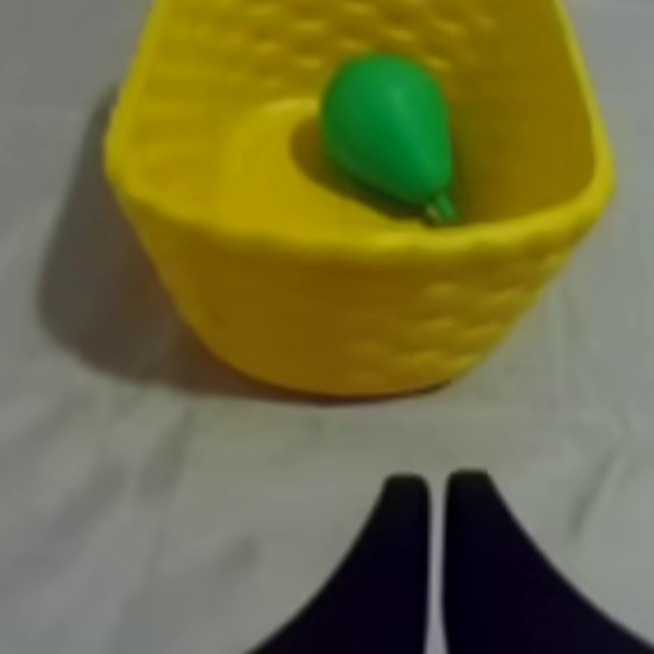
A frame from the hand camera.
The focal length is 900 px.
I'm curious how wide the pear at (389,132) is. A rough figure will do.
Probably around 0.06 metres.
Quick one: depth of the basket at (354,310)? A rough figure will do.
Roughly 0.32 metres.
